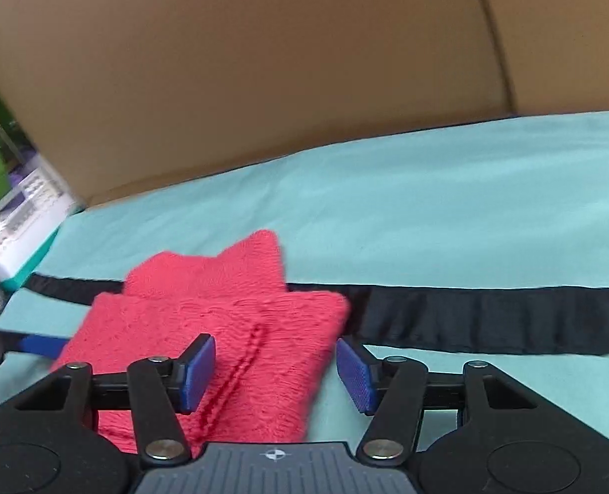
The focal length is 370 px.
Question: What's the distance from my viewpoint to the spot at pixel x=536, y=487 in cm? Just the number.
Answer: 4.3

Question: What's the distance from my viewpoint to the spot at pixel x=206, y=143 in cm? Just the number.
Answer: 39.5

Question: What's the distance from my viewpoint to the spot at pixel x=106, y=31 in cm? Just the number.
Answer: 30.9

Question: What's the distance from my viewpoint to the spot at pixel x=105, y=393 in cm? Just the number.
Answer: 7.9

